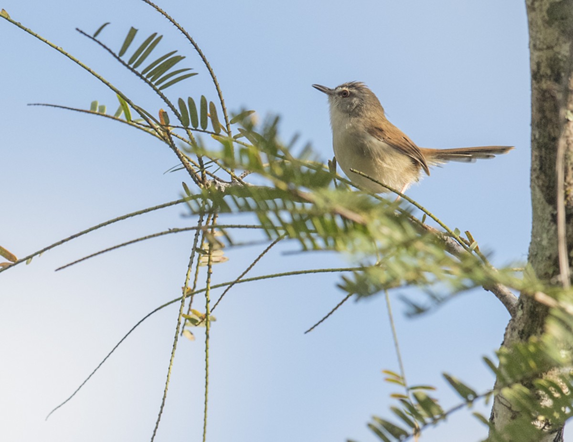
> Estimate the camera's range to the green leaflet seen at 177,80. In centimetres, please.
The range from the camera to the green leaflet seen at 177,80 is 52.6 centimetres.
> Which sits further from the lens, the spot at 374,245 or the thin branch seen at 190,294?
Measured from the camera, the farther of the thin branch seen at 190,294 and the spot at 374,245 is the thin branch seen at 190,294.
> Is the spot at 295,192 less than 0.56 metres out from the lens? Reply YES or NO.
YES.
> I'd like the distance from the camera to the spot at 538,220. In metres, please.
From the viewpoint of this photo, the spot at 538,220 is 0.487 metres away.
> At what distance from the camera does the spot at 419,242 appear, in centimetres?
From the lens, the spot at 419,242 is about 41.2 centimetres away.
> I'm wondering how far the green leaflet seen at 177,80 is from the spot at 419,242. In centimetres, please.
Taking depth into account, the spot at 419,242 and the green leaflet seen at 177,80 are 18.5 centimetres apart.
